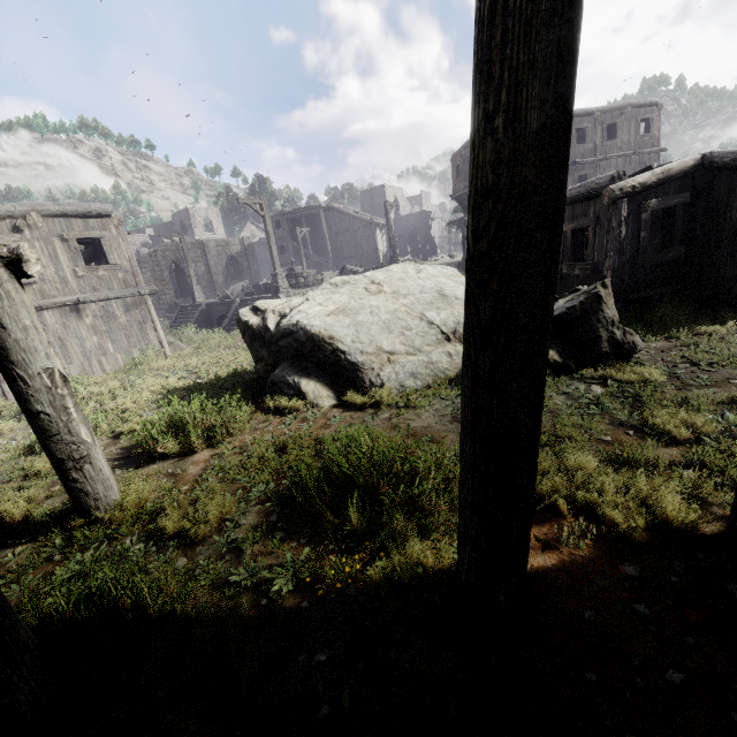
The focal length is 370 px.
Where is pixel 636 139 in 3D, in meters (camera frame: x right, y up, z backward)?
(17.37, 14.83, -23.91)

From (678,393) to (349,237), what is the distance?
4085 centimetres

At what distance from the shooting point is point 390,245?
1022 inches

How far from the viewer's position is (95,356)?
12758 millimetres

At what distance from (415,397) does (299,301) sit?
351 centimetres

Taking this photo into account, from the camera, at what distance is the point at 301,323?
705 centimetres

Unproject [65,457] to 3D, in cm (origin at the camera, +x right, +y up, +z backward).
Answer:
(-312, -92, -379)

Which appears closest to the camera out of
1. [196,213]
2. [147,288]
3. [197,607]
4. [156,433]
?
[197,607]

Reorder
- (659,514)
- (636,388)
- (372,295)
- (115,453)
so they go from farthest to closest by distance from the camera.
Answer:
(372,295) → (115,453) → (636,388) → (659,514)

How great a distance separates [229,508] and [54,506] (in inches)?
108

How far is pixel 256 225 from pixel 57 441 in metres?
67.3

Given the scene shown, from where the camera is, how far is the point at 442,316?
25.2 feet

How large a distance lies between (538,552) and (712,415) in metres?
3.11

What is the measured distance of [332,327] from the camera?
276 inches

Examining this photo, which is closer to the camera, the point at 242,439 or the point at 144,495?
the point at 144,495

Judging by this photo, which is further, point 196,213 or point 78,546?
point 196,213

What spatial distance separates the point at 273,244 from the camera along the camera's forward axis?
18812 millimetres

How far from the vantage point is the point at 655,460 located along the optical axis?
362 cm

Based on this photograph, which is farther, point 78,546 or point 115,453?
point 115,453

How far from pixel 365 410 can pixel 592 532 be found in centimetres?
383

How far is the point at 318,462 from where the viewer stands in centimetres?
442

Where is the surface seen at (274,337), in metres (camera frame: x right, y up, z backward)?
(-1.90, 0.62, -7.45)

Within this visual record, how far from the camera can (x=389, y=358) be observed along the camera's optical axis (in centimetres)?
700
